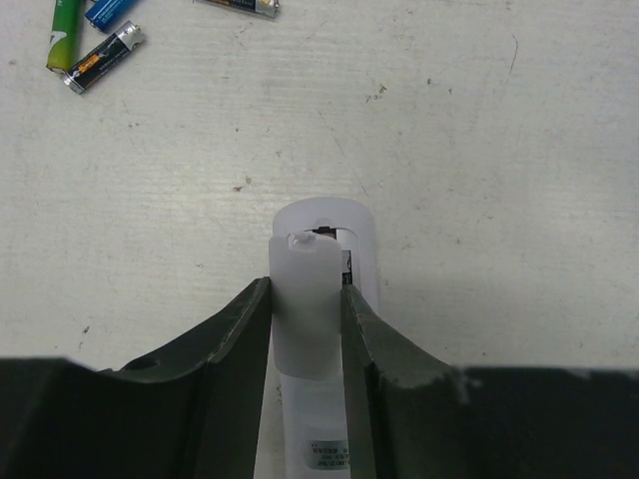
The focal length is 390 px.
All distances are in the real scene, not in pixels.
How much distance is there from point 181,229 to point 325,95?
0.095 meters

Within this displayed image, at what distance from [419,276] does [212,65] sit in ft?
0.470

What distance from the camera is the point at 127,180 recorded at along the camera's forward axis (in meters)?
0.187

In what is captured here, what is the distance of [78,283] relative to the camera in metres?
0.184

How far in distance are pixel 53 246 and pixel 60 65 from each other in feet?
0.278

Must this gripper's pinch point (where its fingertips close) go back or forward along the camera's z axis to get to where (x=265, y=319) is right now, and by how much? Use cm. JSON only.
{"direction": "back", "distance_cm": 2.6}

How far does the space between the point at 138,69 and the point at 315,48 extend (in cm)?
8.7

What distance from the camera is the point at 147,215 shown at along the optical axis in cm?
18.6

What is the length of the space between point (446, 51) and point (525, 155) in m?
0.064

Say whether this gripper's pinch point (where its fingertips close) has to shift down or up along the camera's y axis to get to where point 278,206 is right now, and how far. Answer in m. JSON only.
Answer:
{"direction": "up", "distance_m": 0.035}

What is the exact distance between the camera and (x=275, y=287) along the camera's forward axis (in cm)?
14.2

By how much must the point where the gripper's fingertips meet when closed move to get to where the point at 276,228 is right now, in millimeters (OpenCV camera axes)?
(-14, -24, 31)

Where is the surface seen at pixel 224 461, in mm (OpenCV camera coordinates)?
(-19, 43, 77)

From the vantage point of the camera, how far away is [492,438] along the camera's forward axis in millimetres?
30

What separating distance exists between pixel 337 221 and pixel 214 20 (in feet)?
0.387

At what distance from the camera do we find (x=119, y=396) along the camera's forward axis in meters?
0.042

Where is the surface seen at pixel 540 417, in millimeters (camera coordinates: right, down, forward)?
(18, 14, 31)

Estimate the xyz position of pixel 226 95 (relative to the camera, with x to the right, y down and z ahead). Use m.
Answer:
(-0.044, -0.072, 0.189)

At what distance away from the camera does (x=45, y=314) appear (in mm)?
183

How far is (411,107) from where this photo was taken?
191mm

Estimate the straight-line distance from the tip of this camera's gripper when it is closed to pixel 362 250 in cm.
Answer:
3.6

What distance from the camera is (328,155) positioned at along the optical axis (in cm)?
18.9
